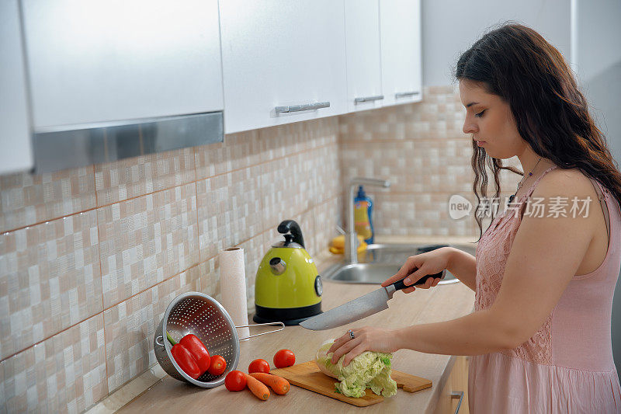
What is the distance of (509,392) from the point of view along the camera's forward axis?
1.47m

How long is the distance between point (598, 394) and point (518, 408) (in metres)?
0.17

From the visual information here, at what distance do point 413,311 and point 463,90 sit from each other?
2.80 feet

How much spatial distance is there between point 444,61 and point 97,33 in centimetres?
225

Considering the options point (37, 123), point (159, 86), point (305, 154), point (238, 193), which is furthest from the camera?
point (305, 154)

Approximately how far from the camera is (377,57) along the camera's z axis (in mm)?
2293

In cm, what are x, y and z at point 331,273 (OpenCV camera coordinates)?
(9, 26, 265)

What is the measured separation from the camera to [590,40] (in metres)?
2.83

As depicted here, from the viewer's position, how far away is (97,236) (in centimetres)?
141

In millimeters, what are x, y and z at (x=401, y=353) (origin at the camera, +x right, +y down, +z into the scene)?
(235, 378, 1712)

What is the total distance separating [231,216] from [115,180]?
0.61 m

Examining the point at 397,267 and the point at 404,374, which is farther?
the point at 397,267

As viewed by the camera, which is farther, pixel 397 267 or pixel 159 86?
pixel 397 267

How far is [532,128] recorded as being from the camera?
4.47 feet

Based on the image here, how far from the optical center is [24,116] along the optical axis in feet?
2.56

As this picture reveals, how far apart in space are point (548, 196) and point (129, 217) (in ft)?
2.98

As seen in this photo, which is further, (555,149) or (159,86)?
(555,149)

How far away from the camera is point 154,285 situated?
1625mm

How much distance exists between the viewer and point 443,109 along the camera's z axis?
300 cm

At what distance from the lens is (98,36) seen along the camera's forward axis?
91cm

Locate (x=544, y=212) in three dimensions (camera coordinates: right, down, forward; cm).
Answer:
(45, 1, 126)

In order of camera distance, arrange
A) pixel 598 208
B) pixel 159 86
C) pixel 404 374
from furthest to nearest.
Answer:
pixel 404 374, pixel 598 208, pixel 159 86

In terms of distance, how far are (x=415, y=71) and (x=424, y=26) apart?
26 centimetres
